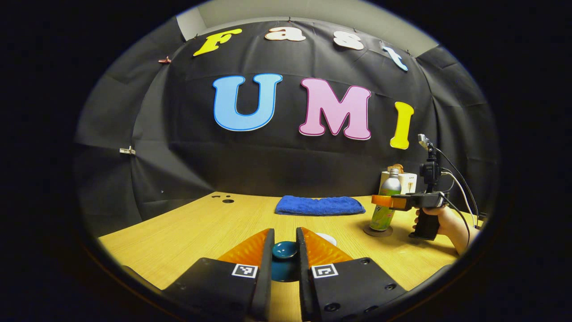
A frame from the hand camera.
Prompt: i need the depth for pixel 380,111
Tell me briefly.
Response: Pixel 380,111 is at a depth of 628mm.

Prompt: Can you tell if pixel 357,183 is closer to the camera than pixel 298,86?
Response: no

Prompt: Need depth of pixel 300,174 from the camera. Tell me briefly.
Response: Looking through the camera, pixel 300,174 is about 690mm away.

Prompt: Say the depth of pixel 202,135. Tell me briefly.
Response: From the viewpoint of this photo, pixel 202,135 is 592mm away.

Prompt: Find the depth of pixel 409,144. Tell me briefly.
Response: Pixel 409,144 appears at a camera distance of 653mm.

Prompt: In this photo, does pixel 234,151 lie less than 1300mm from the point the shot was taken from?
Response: yes

